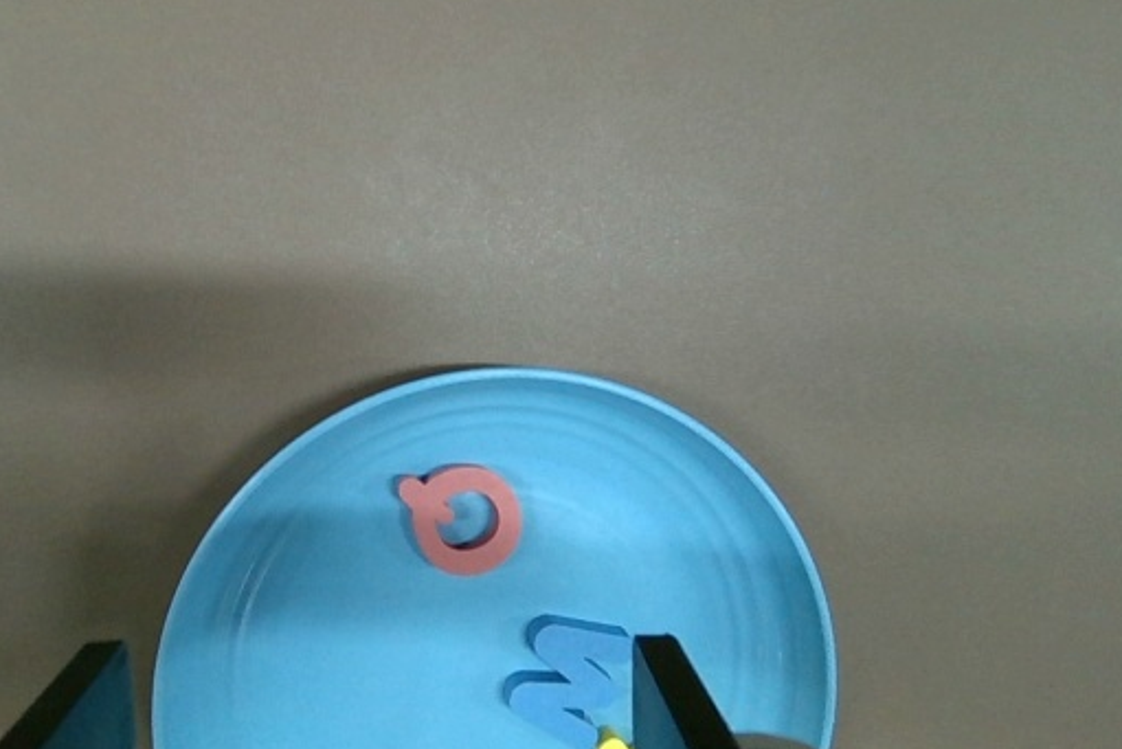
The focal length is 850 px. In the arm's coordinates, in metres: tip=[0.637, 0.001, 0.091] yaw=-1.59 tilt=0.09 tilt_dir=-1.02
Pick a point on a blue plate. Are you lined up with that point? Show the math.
Blue plate: at (282, 686)
Going straight down, the gripper lands at: (377, 523)
Offset right in the picture ≈ -0.029 m
Offset up in the picture ≈ -0.049 m
Picture right, in the arm's axes = (cos(yaw), sin(yaw)) = (cos(-1.59), sin(-1.59)) = (-0.019, -1.000)
Picture up, in the arm's axes = (-sin(yaw), cos(yaw)) = (1.000, -0.019)
Move = offset right × picture right + offset up × picture up = -0.029 × (-0.019, -1.000) + (-0.049) × (1.000, -0.019) = (-0.048, 0.030) m
Goal = tip + move = (0.637, 0.001) + (-0.048, 0.030) = (0.589, 0.031) m
Length of the move = √((-0.048)² + 0.030²) = 0.057 m
Lined up (within 0.02 m)? 0.057 ≥ 0.02, so no
